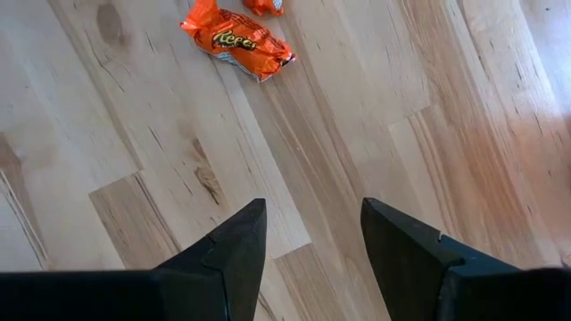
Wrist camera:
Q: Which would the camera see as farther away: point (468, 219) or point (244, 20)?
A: Point (468, 219)
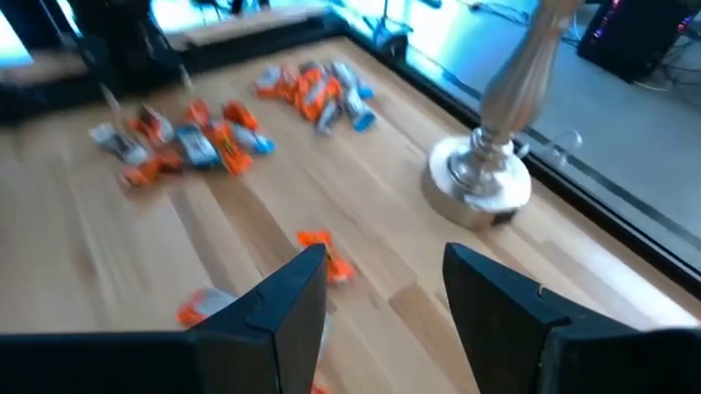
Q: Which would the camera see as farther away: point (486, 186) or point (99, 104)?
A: Point (99, 104)
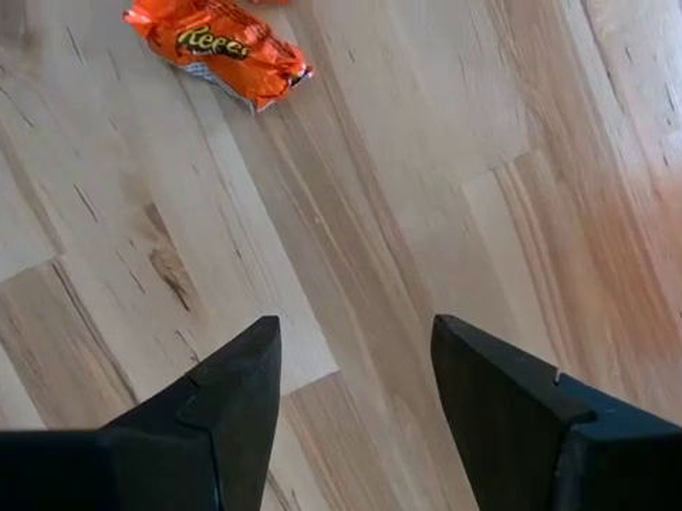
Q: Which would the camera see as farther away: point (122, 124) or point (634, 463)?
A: Point (122, 124)
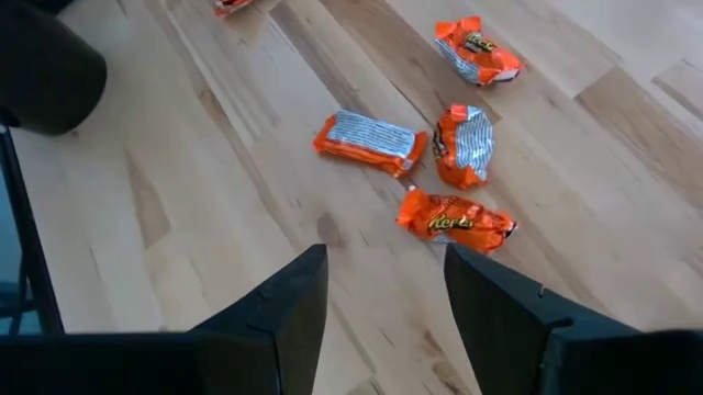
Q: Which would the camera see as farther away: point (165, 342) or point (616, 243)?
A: Point (616, 243)
